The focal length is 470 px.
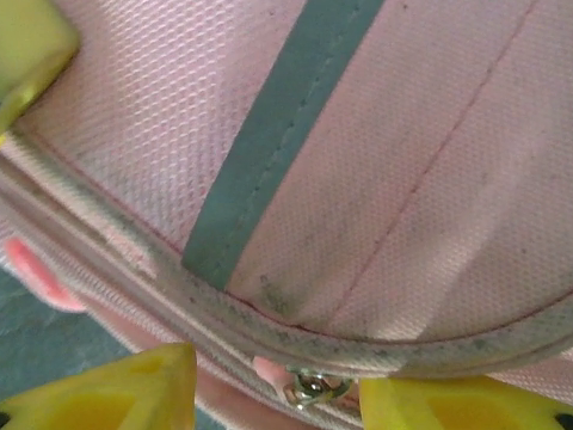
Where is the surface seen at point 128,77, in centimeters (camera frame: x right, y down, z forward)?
(-3.1, -2.7, 8.8)

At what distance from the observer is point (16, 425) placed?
0.062 meters

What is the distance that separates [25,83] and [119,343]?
18.4cm

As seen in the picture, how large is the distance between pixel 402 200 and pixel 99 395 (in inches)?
2.17

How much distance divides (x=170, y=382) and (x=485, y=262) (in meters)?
0.052

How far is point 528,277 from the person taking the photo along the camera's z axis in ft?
0.224

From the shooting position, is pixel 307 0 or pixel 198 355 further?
pixel 198 355

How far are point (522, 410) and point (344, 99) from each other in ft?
0.171

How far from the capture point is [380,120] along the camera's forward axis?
72 millimetres

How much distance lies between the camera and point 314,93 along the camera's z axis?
0.075 metres

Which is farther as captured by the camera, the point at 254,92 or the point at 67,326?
the point at 67,326

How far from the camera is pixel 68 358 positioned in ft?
0.823

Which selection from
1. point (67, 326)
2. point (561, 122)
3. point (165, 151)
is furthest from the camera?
point (67, 326)

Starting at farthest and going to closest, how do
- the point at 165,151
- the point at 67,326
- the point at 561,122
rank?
the point at 67,326 > the point at 165,151 > the point at 561,122

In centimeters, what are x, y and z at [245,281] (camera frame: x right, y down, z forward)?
(-0.7, 1.2, 8.4)

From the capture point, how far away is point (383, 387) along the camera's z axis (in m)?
0.077

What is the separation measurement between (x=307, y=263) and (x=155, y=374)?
1.22 inches

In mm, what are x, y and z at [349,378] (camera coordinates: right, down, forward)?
(11, 28, 82)

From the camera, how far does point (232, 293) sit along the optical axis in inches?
3.34

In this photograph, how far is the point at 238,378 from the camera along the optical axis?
0.096 metres

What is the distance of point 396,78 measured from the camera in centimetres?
7.1
